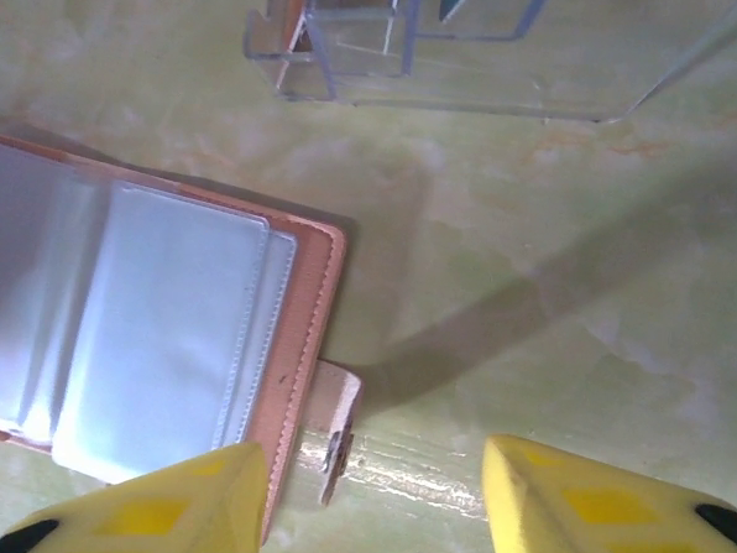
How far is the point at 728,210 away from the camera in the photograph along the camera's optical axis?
0.125 m

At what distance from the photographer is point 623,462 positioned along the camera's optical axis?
132 millimetres

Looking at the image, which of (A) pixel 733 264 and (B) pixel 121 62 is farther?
(B) pixel 121 62

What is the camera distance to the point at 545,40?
0.134 meters

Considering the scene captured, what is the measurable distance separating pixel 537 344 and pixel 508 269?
0.023 meters

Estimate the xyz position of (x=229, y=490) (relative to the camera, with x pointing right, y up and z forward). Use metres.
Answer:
(-0.021, -0.033, 0.073)

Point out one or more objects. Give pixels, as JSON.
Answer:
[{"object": "clear plastic tray", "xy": [460, 37]}]

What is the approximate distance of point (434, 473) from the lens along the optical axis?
0.471ft

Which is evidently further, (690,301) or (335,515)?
(335,515)

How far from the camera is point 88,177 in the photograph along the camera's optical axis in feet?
0.543

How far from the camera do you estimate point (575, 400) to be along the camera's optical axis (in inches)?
5.30

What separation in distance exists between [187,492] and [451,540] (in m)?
0.099

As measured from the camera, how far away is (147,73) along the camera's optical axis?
0.527 feet

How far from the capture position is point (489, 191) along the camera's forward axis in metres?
0.138

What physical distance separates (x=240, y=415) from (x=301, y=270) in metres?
0.049

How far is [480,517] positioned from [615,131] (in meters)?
0.116

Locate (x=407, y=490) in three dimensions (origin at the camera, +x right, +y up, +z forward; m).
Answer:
(0.012, -0.065, 0.145)

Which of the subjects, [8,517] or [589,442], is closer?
[589,442]
